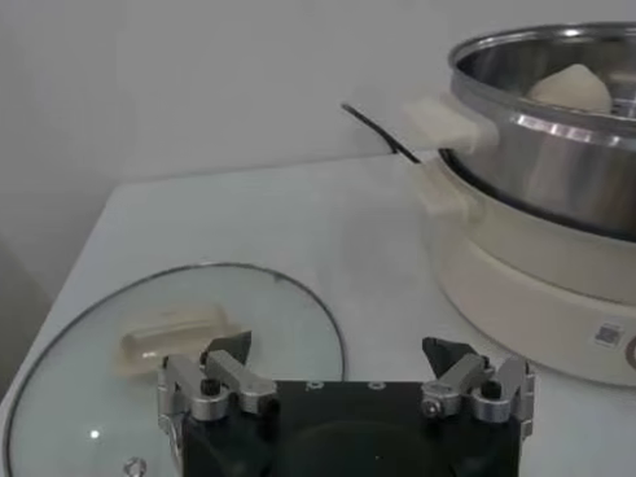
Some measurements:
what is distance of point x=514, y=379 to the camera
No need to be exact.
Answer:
16 cm
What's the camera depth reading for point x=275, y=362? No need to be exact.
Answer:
39 cm
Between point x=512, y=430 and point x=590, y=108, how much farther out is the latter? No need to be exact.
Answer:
23 cm
